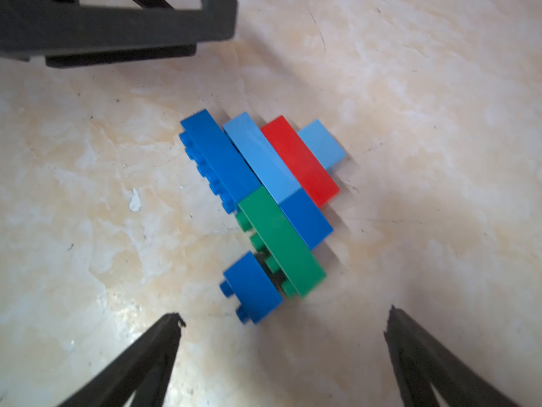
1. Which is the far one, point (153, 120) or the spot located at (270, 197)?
point (153, 120)
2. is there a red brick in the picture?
yes, there is
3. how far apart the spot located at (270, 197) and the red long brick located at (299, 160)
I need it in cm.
3.1
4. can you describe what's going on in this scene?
a small cluster of toy bricks in blue, light blue, red and green sits on a beige marbled surface. dark gripper parts show at the bottom edge, and another black object pokes in at the top left.
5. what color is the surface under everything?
it's a beige, marbled color.
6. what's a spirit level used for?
it's used to check whether a surface is perfectly horizontal or vertical.
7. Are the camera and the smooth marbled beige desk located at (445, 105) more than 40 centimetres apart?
no
